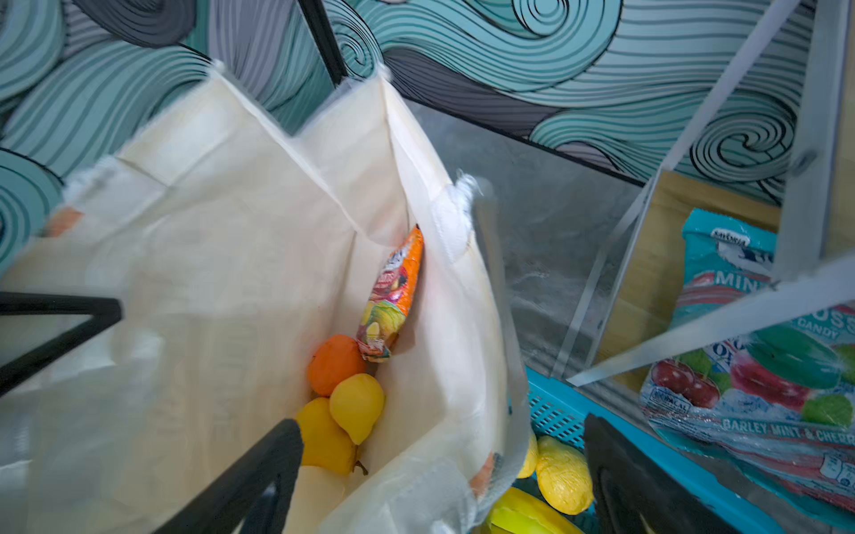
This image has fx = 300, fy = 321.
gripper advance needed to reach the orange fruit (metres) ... 0.201
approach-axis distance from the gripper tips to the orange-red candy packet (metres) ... 0.212
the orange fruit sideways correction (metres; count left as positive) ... 0.115
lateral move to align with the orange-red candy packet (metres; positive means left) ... 0.049
